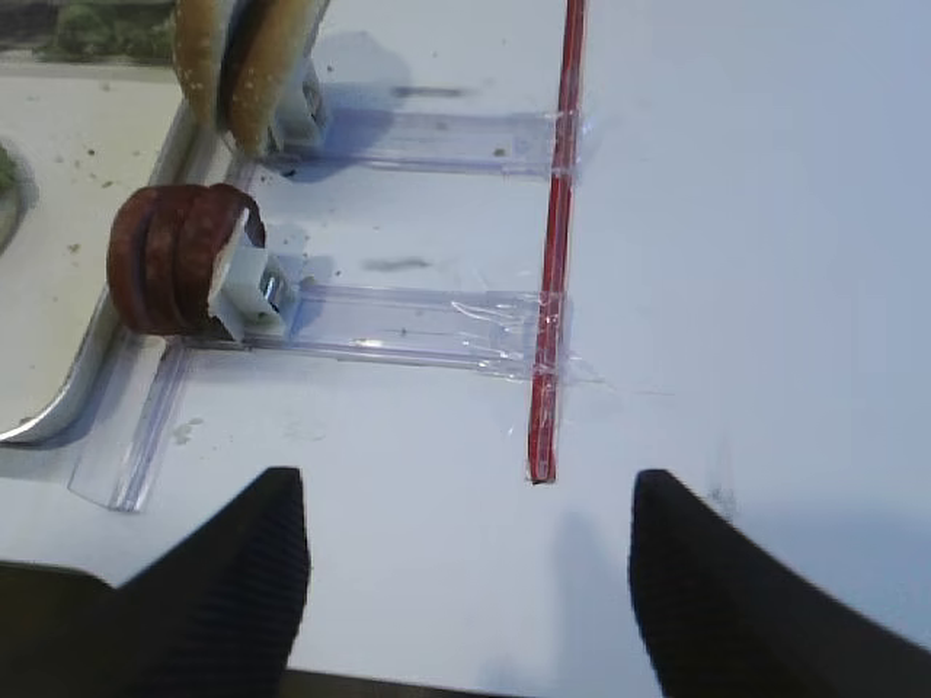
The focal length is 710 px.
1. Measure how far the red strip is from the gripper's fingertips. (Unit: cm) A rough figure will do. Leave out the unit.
18
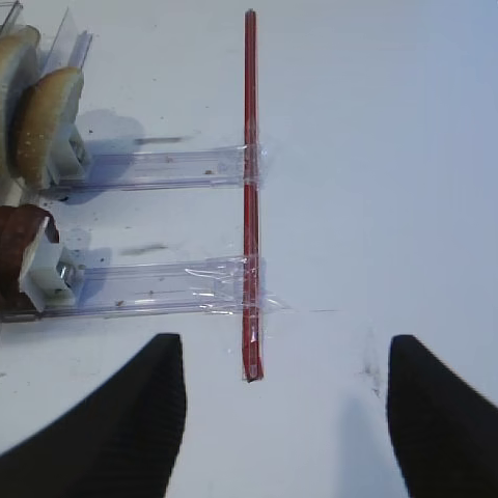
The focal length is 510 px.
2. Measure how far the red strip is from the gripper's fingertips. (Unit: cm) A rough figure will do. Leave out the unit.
19
